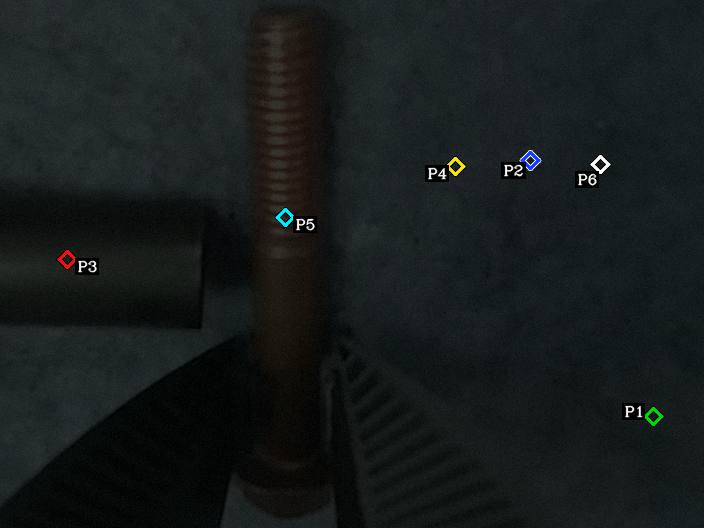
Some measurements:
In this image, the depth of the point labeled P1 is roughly 13.8 cm.
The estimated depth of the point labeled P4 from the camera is 10.7 cm.
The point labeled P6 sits 10.9 cm from the camera.
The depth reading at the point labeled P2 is 10.8 cm.
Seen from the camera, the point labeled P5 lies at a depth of 9.9 cm.
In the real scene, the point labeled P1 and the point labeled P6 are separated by 5.2 cm, point to point.
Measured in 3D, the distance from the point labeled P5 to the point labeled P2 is 3.5 cm.
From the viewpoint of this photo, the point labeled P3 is 9.2 cm away.
